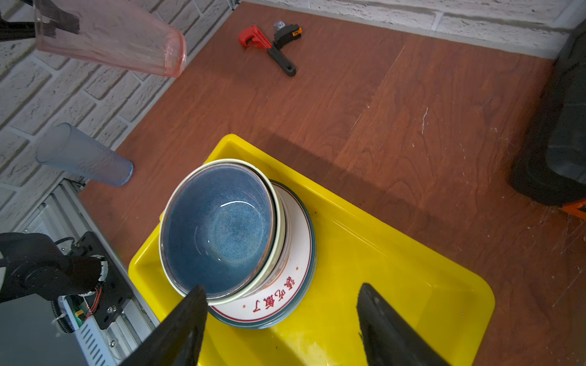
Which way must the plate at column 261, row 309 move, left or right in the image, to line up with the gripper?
right
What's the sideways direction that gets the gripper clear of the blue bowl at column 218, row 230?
right
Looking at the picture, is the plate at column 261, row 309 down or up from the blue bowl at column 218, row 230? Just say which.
down
